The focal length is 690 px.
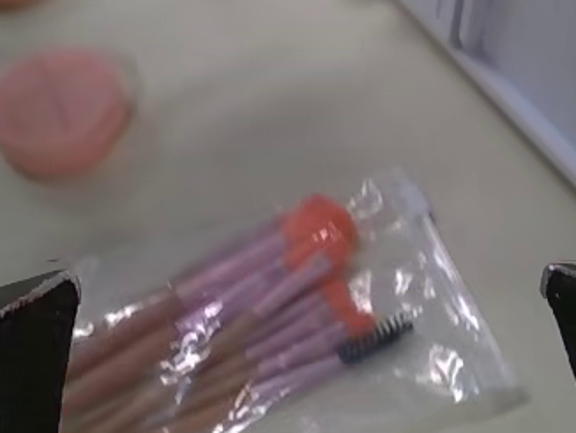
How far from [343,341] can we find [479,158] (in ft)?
0.298

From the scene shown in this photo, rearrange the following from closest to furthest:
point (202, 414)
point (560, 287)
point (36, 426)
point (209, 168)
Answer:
point (36, 426) → point (560, 287) → point (202, 414) → point (209, 168)

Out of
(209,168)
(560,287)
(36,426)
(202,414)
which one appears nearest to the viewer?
(36,426)

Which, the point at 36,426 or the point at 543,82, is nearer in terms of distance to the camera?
the point at 36,426

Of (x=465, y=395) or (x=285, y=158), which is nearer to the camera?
(x=465, y=395)

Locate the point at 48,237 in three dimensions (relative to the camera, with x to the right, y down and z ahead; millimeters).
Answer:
(-88, 8, 252)

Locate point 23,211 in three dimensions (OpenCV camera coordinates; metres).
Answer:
(-0.101, -0.002, 0.260)

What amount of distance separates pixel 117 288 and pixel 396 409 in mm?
101

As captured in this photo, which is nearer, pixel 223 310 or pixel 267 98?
pixel 223 310

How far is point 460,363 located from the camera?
216 mm

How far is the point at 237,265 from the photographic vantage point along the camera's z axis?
0.234 meters

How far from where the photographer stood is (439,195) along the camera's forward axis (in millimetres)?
252

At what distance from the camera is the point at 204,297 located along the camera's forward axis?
227 millimetres

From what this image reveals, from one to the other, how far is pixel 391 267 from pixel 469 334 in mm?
34

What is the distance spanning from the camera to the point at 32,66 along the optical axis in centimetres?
28.6

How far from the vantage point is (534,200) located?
247 mm

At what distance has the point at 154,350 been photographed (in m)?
0.216

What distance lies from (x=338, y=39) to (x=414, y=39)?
1.25 inches

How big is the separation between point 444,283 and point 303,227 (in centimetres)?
5.1

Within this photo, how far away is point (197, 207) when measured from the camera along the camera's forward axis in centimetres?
25.5

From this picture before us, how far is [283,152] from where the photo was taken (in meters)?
0.267

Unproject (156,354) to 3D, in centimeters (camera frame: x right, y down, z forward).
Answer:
(-4.1, 4.3, 21.6)
